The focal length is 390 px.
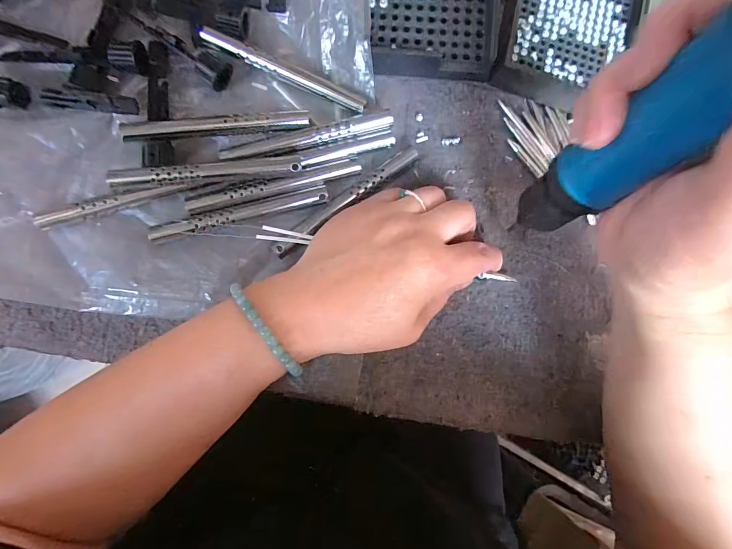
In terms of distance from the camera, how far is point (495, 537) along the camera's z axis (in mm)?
395

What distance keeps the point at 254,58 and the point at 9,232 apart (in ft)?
0.58

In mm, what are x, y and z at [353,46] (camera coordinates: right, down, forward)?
(-8, -139, 240)

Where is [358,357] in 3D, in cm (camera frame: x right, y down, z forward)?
(-0.5, 5.2, 24.6)

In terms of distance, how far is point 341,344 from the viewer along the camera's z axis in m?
0.20

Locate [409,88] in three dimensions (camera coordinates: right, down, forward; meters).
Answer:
(0.029, -0.125, 0.263)

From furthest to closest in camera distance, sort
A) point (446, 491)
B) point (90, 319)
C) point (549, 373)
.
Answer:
point (446, 491) > point (549, 373) > point (90, 319)

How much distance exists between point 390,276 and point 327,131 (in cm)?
11.2

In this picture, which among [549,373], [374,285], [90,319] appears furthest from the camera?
[549,373]

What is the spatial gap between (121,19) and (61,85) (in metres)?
0.06

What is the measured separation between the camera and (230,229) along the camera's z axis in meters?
0.24

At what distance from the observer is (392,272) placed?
197mm

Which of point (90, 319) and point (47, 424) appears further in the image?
point (90, 319)

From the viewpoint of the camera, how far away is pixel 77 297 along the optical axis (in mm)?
235

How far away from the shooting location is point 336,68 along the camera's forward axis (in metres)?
0.25

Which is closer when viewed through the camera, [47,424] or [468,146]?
[47,424]

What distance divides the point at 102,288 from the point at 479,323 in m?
0.24

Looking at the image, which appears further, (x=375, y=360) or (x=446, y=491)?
(x=446, y=491)

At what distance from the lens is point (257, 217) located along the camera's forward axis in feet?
0.79

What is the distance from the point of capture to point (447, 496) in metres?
0.40

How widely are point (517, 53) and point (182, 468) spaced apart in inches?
12.80

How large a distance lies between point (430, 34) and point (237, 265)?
192 mm

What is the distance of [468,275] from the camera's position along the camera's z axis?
213 millimetres
